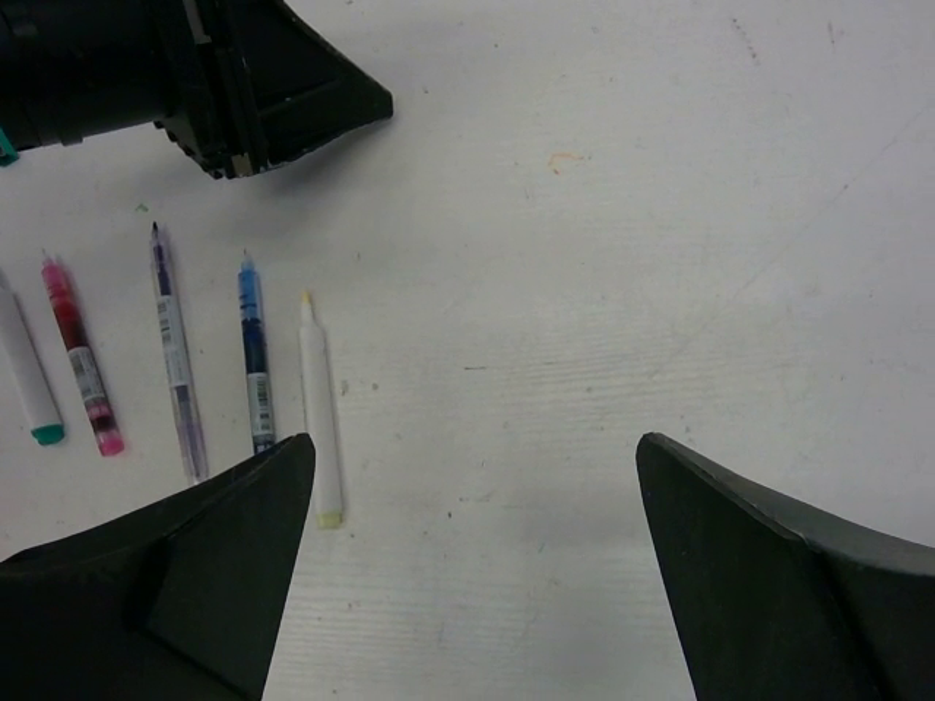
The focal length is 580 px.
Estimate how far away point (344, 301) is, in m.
0.282
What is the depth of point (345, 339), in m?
0.278
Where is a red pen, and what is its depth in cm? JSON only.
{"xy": [56, 281], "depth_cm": 30.5}
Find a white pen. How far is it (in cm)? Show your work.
Pixel: (316, 376)
Edge pixels: (307, 292), (330, 527)
Size in pixels = √((330 - 307)² + (527 - 292)²) = 236 px
Actual size ≈ 11.4 cm
Distance from the camera = focal length · actual size / size in pixels = 580 · 11.4 / 236 = 28.0 cm
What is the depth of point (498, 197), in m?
0.278
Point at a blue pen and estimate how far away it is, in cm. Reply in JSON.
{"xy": [249, 281], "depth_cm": 28.7}
